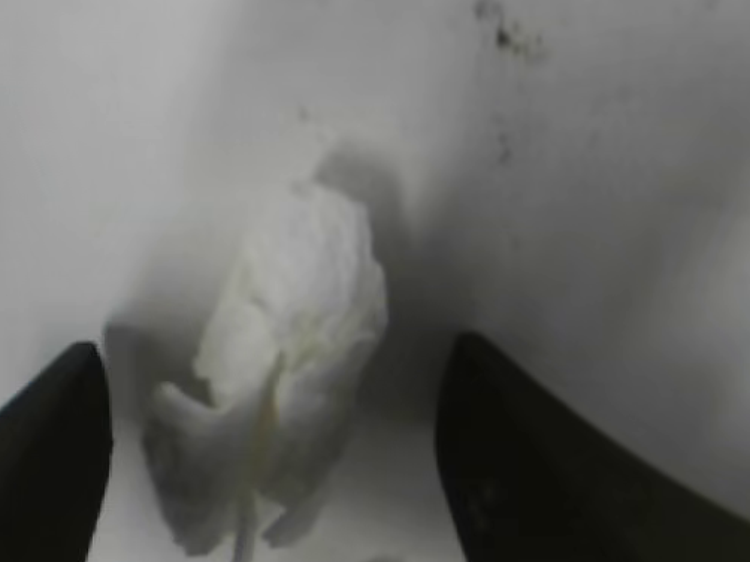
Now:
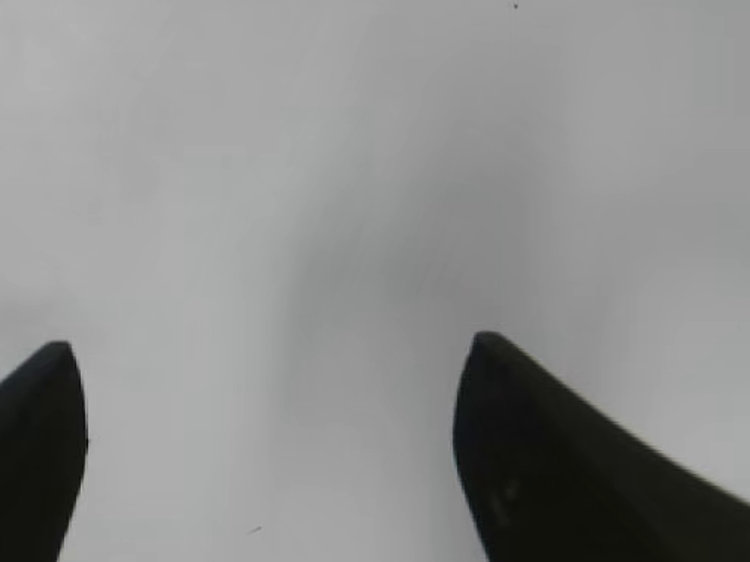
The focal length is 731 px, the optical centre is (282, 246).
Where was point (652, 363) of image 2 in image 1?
out of view
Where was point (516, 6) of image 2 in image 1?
out of view
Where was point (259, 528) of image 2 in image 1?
out of view
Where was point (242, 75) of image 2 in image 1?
out of view
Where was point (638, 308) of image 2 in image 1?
out of view
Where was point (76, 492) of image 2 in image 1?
on the gripper
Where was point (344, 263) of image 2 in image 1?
out of view
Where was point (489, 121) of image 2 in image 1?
out of view
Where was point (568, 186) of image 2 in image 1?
out of view
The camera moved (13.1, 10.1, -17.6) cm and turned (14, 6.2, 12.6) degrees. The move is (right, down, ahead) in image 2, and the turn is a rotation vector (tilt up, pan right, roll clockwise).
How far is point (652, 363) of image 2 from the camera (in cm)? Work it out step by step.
Same point in image 1: out of view, so can't triangulate
Depth by eye ≈ 32.4 cm
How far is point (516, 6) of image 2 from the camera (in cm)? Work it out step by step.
Same point in image 1: out of view, so can't triangulate
Depth by eye ≈ 29.3 cm
